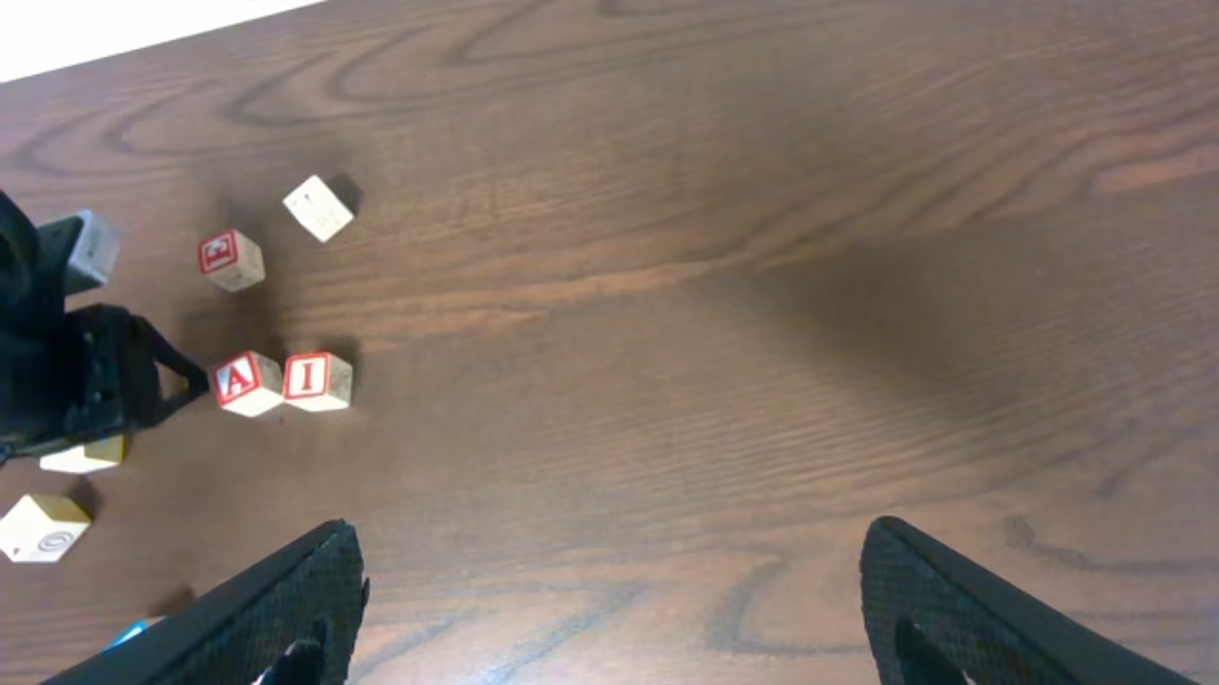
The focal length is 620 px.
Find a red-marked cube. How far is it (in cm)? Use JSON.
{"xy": [231, 259], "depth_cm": 43.7}
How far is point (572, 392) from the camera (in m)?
0.401
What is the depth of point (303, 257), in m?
0.464
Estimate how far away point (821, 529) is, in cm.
35.4
